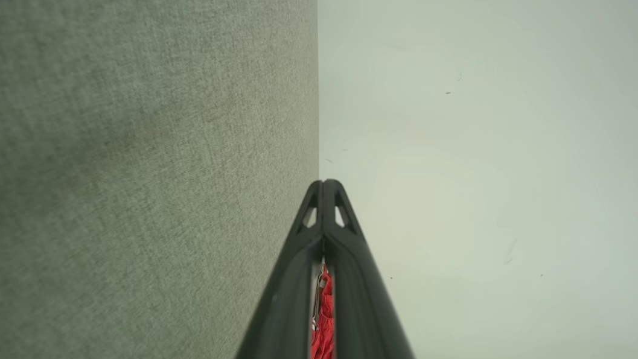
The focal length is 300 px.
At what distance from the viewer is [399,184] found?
47.0 cm

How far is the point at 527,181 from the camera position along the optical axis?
0.452 meters

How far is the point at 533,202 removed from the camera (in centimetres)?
46.4

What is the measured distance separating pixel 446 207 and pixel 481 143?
4.46 inches

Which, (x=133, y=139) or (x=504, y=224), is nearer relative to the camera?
(x=133, y=139)

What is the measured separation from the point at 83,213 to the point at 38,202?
0.60 inches

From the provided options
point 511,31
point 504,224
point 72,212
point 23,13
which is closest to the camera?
point 23,13

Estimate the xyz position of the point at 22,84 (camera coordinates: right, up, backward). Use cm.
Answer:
(-7.9, 2.5, -7.2)

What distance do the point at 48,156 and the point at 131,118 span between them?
31mm

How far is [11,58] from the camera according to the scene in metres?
0.068

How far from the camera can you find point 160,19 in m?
0.107

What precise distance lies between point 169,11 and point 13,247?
0.095m

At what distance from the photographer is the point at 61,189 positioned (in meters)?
0.088

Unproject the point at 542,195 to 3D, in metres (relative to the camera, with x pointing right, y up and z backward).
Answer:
(0.356, -0.025, -0.460)

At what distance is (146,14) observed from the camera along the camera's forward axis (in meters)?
0.101

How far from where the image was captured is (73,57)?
0.270ft

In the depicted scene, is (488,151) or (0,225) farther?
(488,151)
